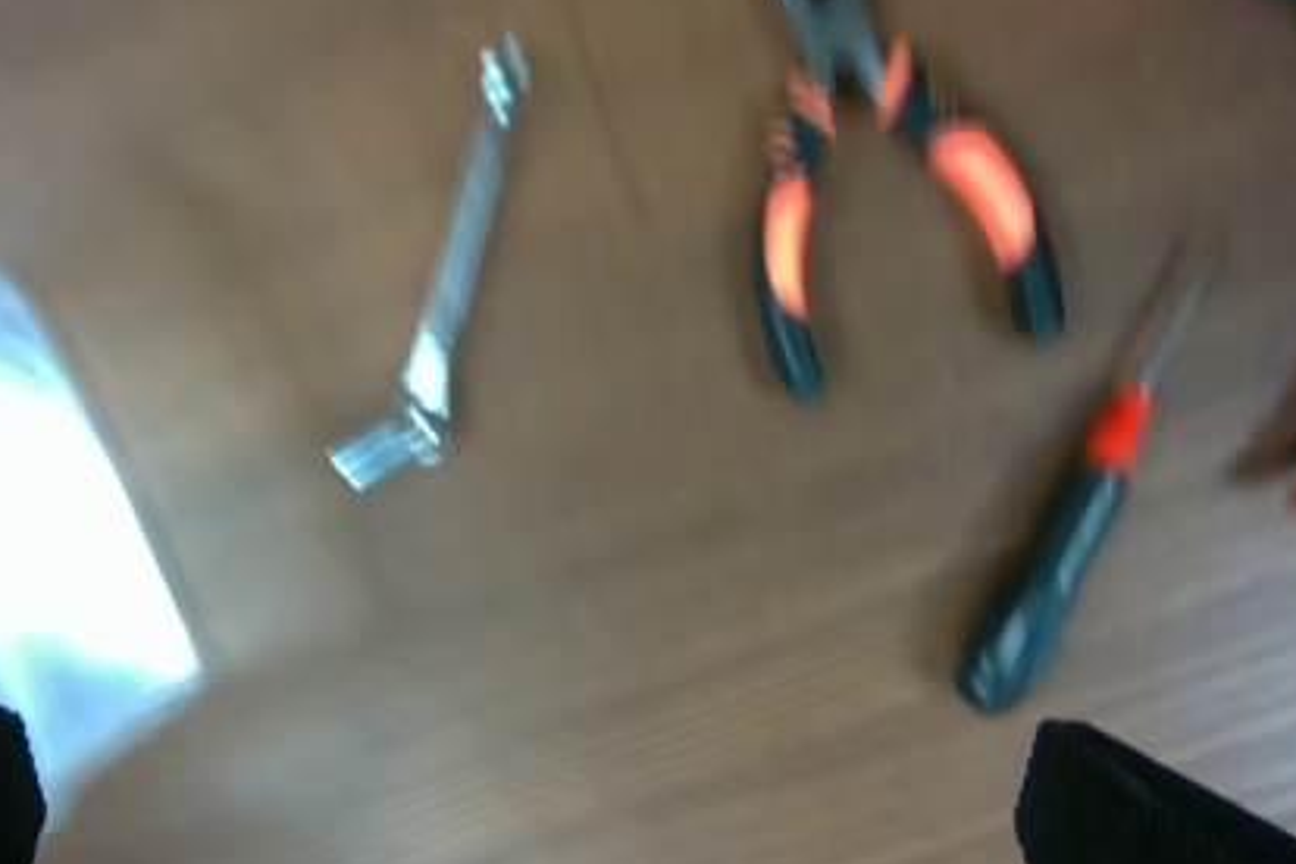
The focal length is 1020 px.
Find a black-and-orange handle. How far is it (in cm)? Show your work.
Pixel: (921, 114)
Edges: (889, 54), (1063, 318)
Apparent size = sqrt((1063 - 889)^2 + (318 - 54)^2) = 316 px
Actual size ≈ 9.1 cm
Distance from the camera = focal length * actual size / apparent size = 1020 * 9.1 / 316 = 29.4 cm
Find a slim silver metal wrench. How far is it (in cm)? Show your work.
Pixel: (405, 439)
Edges: (376, 483), (528, 85)
Apparent size = sqrt((528 - 376)^2 + (483 - 85)^2) = 426 px
Actual size ≈ 13.6 cm
Distance from the camera = focal length * actual size / apparent size = 1020 * 13.6 / 426 = 32.6 cm
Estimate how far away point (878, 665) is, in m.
0.299
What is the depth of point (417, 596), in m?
0.325
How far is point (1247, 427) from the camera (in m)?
0.281
